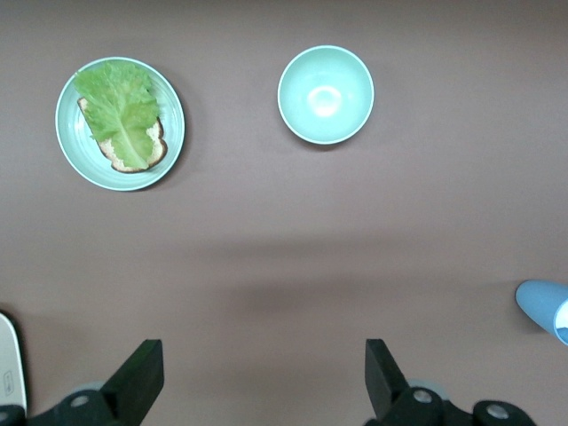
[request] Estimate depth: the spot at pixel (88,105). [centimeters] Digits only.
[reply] 51.7
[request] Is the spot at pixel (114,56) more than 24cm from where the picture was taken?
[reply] yes
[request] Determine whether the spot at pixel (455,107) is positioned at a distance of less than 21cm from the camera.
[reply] no
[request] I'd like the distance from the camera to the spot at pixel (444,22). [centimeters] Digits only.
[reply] 51.3
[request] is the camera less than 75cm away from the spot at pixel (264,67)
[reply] yes
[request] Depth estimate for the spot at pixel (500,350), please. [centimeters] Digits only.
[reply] 57.3
